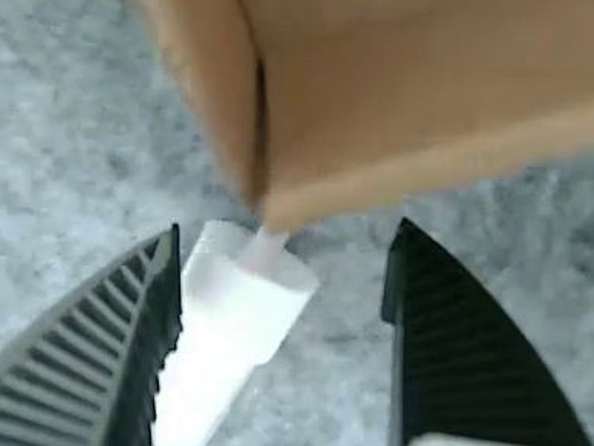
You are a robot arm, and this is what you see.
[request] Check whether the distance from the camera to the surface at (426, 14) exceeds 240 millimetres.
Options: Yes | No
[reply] No
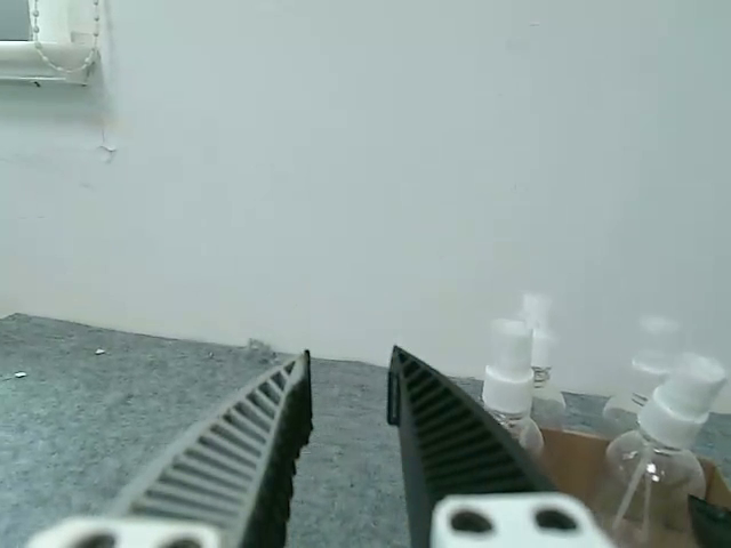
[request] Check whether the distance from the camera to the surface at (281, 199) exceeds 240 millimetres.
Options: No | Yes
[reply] Yes
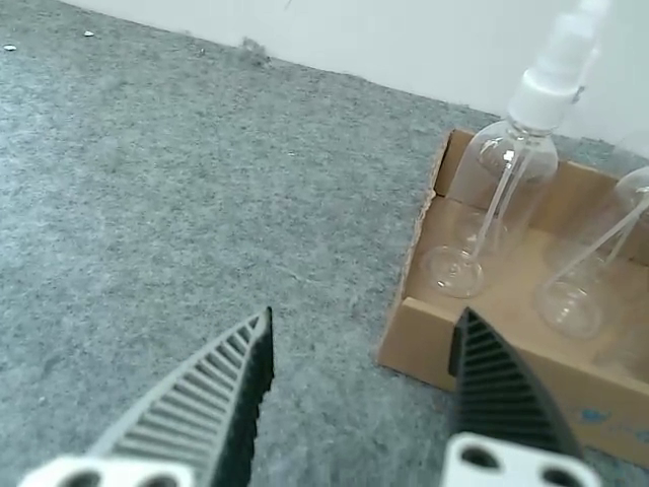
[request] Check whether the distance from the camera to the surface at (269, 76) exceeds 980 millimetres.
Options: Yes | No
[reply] No
